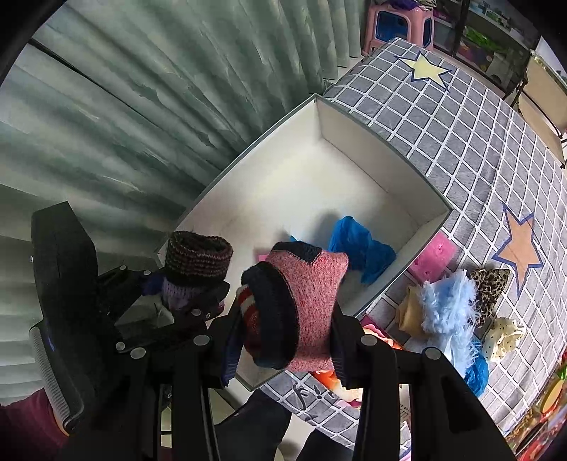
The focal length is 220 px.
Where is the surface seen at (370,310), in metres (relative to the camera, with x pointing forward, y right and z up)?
(0.261, 0.111, -0.089)

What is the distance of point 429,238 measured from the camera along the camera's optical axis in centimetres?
17.0

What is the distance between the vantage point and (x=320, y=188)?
29.5 centimetres

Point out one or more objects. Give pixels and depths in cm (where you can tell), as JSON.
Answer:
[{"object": "dotted cream cloth", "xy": [505, 335]}, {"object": "pink foam block", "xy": [434, 257], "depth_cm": 22.9}, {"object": "pink knitted roll", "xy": [305, 294], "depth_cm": 9.0}, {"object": "grey checked tablecloth", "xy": [471, 117]}]

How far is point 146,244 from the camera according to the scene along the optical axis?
2.134 feet

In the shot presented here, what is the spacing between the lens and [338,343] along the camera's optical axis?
0.258ft

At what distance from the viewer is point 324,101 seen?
21.2cm

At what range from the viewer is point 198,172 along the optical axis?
0.610 m

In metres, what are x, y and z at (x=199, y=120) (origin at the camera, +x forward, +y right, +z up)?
(0.568, -0.267, 0.379)

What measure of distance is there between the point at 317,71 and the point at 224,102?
49.3 cm

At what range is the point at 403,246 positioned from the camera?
0.834 feet

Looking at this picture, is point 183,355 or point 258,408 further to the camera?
point 258,408

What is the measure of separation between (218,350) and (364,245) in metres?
0.207

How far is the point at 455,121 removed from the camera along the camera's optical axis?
0.818 feet

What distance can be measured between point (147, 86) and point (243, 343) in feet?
1.980

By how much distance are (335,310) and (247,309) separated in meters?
0.040

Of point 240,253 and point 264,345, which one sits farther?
point 240,253
